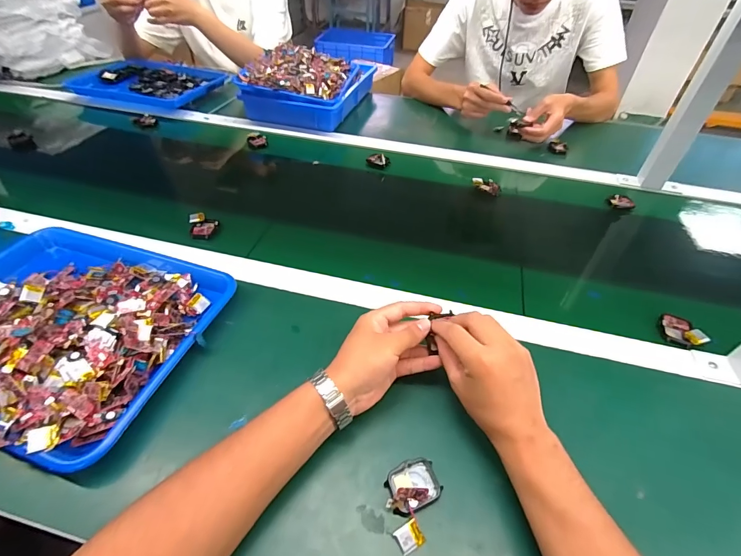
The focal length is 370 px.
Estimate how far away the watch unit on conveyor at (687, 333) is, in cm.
49.3
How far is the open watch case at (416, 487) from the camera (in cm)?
33.9
